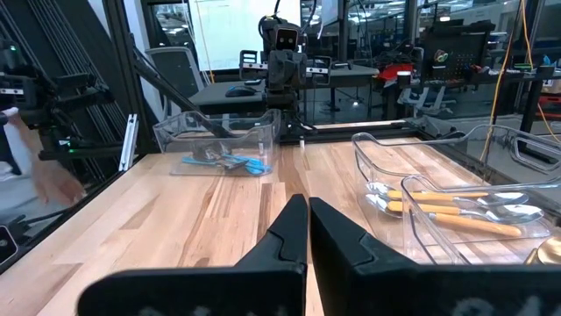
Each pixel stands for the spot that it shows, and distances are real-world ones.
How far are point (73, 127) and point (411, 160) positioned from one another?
872 mm

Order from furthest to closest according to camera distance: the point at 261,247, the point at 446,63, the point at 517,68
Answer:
the point at 517,68 > the point at 446,63 > the point at 261,247

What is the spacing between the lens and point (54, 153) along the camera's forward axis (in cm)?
73.8

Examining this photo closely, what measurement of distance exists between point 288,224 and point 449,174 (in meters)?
0.560

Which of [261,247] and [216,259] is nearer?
[261,247]

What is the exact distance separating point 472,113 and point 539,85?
34.90 inches

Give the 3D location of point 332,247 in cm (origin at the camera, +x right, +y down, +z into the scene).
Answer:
(1.2, 2.3, 7.2)

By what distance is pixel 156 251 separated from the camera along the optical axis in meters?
0.375

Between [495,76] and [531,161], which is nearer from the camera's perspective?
[531,161]

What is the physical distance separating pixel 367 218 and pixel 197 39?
305.6 centimetres

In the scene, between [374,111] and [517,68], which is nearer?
[517,68]

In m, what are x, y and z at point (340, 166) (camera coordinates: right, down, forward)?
(0.117, 0.019, 0.609)

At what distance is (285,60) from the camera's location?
0.545 meters

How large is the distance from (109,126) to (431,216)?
119.14 inches

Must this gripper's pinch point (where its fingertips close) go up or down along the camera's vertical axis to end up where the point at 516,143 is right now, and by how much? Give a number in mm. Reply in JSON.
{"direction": "up", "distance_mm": 40}

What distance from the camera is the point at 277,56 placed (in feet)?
1.808

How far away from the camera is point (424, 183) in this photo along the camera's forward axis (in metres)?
0.510

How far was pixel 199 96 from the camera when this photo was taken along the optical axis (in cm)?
120.7

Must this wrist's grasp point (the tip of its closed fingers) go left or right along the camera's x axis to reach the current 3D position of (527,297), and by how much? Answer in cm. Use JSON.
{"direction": "right", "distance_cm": 2.0}

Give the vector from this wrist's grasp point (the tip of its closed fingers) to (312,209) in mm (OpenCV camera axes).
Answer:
(-2, -2, -19)

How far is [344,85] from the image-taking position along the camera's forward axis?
1094mm

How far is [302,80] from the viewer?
57.0cm

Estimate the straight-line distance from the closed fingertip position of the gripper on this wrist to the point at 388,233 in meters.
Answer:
0.316

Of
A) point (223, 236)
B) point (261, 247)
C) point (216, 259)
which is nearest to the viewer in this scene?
point (261, 247)

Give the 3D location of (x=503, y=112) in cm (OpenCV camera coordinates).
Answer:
(261.2, -53.4, 336.4)

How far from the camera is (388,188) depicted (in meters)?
0.490

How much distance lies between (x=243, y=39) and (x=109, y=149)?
2520 millimetres
